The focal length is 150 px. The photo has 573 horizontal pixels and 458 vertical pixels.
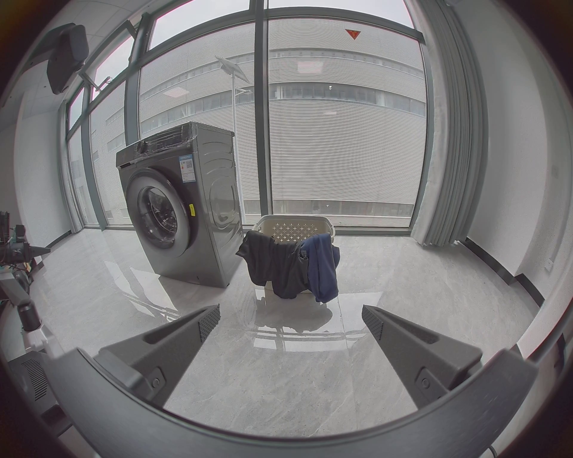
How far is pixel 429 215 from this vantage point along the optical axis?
1.00 metres

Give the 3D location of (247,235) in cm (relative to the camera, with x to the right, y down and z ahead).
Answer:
(-16.9, 3.3, 66.9)

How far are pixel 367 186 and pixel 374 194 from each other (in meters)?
0.11

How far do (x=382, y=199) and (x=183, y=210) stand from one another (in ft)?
4.96

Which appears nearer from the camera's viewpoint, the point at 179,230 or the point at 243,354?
the point at 243,354

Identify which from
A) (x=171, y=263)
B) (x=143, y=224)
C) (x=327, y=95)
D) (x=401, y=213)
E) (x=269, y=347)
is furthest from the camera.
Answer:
(x=401, y=213)

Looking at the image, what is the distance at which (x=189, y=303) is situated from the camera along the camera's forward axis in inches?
27.66

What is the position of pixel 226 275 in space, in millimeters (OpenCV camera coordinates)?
(-330, 261, 810)

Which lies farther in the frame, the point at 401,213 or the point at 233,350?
the point at 401,213

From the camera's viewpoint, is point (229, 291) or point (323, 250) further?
point (229, 291)

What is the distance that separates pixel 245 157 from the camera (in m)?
1.20

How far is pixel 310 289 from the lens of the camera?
0.65 metres

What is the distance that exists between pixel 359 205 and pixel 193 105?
5.721 feet

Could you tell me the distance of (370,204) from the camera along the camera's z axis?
1.32 meters

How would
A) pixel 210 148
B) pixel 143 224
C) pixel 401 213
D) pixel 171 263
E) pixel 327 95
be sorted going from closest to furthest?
pixel 210 148 → pixel 143 224 → pixel 171 263 → pixel 327 95 → pixel 401 213

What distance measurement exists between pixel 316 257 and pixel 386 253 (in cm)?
80.5

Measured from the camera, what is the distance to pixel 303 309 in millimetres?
696

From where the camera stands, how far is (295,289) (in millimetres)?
658

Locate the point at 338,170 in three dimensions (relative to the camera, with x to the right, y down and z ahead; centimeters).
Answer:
(44.1, -48.4, 121.9)

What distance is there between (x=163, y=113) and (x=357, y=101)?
1.75 meters

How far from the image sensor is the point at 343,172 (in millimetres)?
1222

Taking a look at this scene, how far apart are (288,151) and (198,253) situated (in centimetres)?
99.6

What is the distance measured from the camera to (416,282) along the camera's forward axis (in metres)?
0.77
